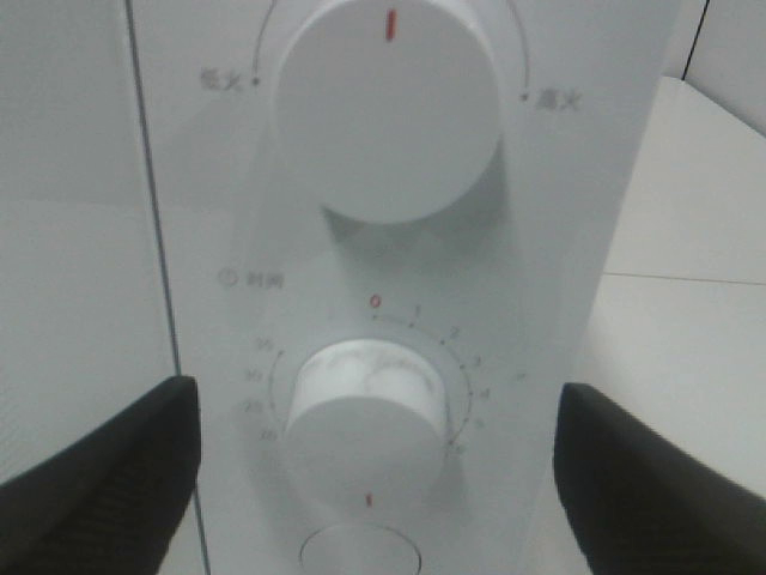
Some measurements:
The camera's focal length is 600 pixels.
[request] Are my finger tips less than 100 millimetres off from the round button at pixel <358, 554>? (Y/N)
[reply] Y
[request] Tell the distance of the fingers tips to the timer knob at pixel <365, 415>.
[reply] ~0.5 centimetres
